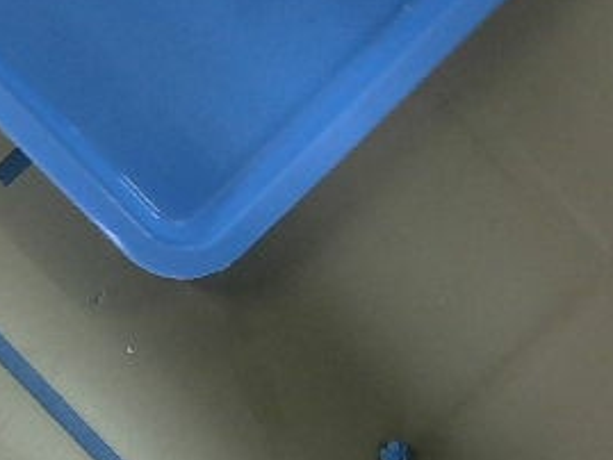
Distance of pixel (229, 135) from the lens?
50.0 cm

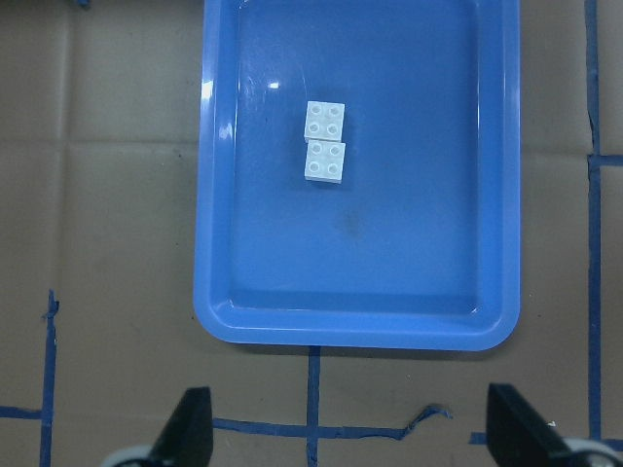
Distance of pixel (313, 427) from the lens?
39.1 cm

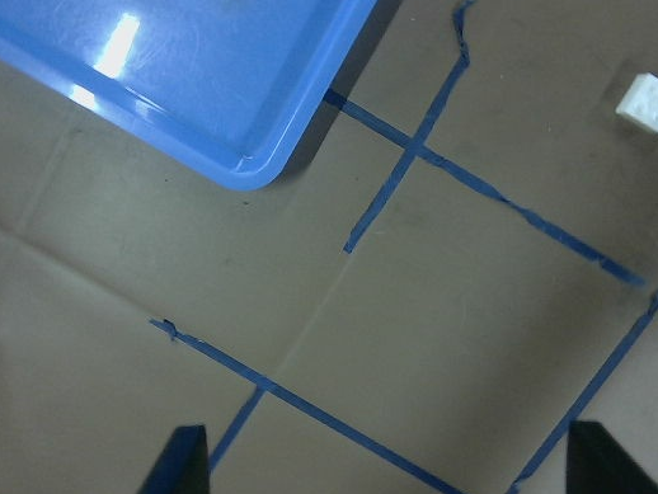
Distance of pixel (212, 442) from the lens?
53.4 cm

